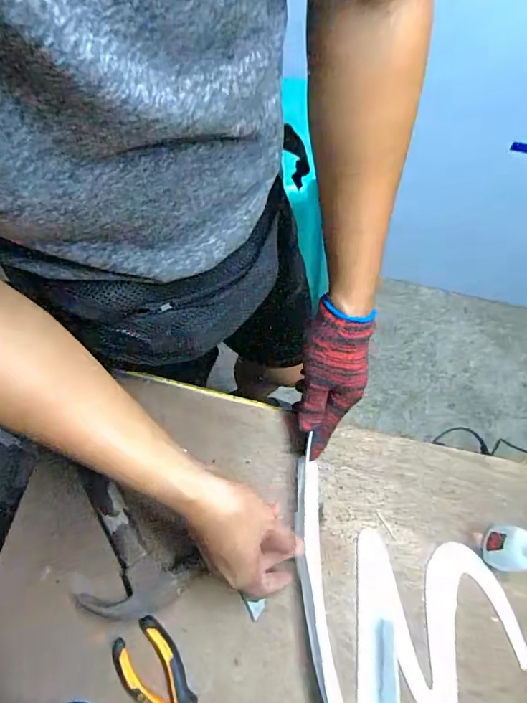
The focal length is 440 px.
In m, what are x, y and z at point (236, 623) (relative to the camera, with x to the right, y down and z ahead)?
(-0.027, 0.277, 0.435)

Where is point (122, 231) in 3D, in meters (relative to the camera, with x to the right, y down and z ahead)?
(-0.105, -0.088, 0.328)

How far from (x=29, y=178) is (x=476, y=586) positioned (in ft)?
1.769

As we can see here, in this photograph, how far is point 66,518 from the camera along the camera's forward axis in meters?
0.471

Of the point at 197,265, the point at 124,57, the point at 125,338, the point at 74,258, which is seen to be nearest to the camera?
the point at 124,57

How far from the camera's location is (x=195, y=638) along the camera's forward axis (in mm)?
422

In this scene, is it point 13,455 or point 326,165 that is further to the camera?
point 13,455

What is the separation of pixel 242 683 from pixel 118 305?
382mm

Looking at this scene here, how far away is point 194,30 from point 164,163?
0.079 meters

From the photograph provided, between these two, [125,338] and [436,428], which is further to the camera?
[436,428]

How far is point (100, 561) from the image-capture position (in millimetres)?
456

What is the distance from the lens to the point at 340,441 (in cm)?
51.5

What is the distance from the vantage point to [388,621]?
431 mm

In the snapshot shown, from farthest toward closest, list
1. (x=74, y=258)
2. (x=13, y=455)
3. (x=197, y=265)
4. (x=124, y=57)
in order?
(x=13, y=455) → (x=197, y=265) → (x=74, y=258) → (x=124, y=57)

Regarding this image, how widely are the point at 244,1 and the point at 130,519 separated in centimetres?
44.1

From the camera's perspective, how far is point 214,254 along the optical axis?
379 millimetres

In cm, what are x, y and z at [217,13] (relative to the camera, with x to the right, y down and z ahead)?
(-2.5, -18.1, 24.3)

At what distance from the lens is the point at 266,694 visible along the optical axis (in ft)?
1.362

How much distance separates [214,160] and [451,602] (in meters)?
0.482

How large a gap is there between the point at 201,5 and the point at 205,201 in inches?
5.11

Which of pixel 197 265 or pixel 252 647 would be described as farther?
pixel 252 647

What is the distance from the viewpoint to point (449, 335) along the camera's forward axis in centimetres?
143.8

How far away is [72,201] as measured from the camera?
0.282m
